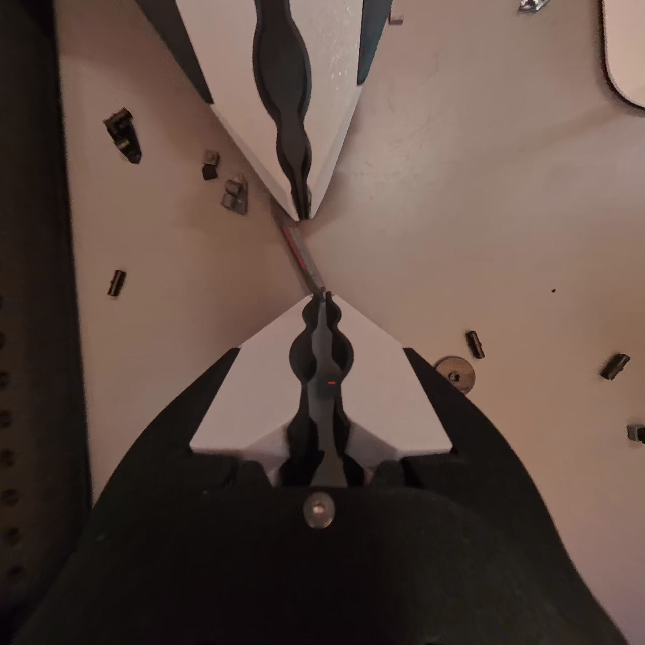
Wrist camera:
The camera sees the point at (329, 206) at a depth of 6.4 inches.
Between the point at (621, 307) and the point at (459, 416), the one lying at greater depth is the point at (621, 307).
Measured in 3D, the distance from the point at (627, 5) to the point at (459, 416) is 10.1 inches.
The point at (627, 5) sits 6.0 inches from the camera.
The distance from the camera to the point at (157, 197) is 6.6 inches.
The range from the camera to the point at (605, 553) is 6.1 inches.
